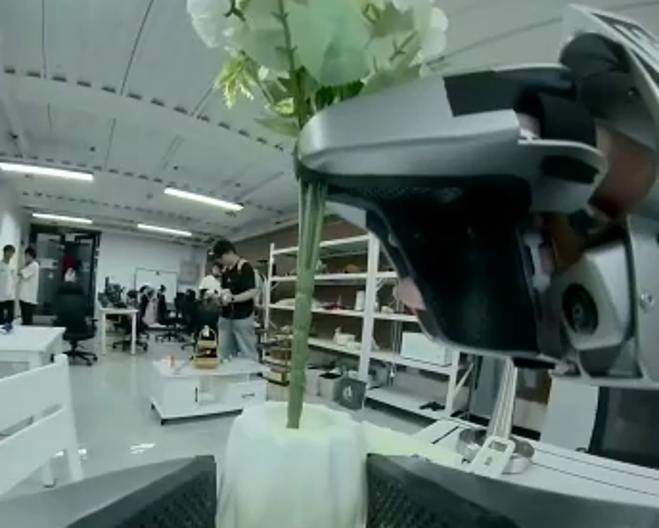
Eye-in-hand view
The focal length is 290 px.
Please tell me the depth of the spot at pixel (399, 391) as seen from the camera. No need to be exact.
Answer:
2.92 m
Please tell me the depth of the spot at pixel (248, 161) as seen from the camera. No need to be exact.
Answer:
3.60 m
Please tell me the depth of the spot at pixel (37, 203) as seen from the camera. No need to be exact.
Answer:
3.97 m
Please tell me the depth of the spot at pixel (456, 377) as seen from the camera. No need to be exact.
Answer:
2.25 m
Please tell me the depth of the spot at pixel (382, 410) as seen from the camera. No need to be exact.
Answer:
2.73 m
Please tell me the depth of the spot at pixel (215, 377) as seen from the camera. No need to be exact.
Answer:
2.11 m
